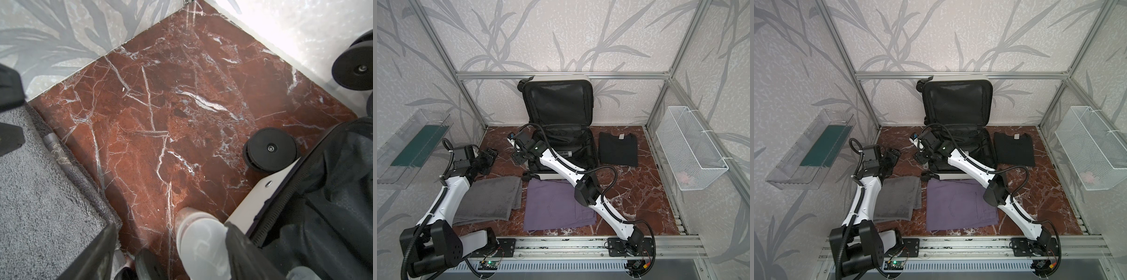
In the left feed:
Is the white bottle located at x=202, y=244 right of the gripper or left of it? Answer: right
